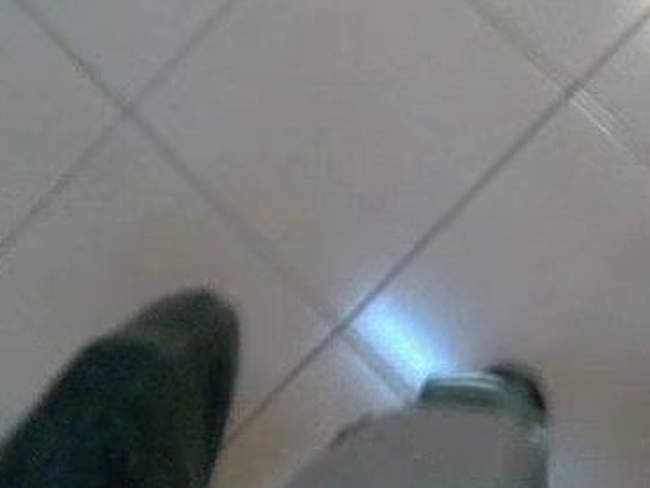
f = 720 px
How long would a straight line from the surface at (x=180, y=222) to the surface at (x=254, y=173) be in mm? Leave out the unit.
86
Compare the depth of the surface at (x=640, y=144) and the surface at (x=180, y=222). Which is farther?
surface at (x=180, y=222)
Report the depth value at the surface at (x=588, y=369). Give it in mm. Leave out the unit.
572
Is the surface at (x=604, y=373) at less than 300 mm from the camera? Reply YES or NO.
NO
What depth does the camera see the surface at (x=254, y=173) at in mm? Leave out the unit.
667
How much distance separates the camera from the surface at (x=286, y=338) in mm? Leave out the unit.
647
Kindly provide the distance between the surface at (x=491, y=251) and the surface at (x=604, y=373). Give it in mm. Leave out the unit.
142
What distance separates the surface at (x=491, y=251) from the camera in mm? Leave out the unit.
606
